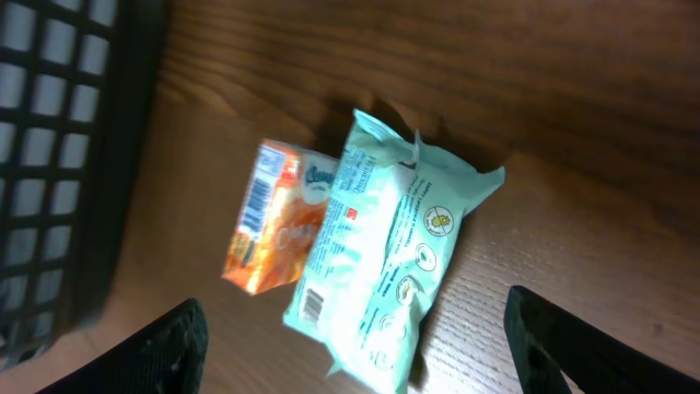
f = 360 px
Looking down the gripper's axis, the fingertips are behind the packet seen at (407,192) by 0.074 m.
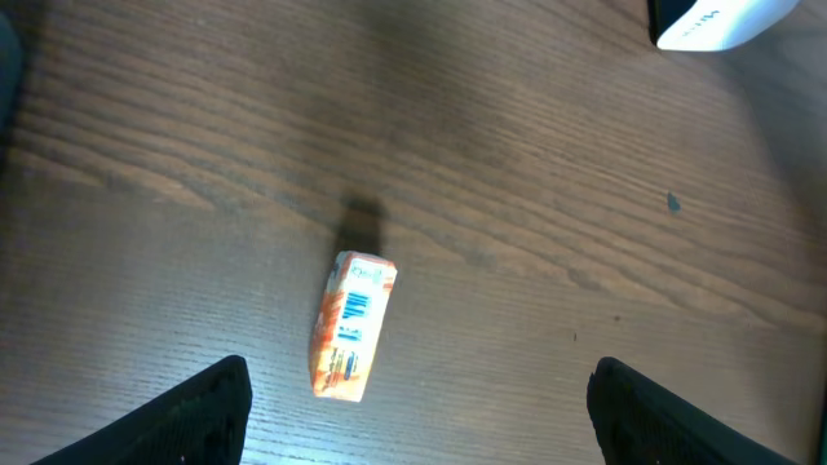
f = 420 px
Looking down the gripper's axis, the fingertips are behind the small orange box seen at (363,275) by 0.115 m.
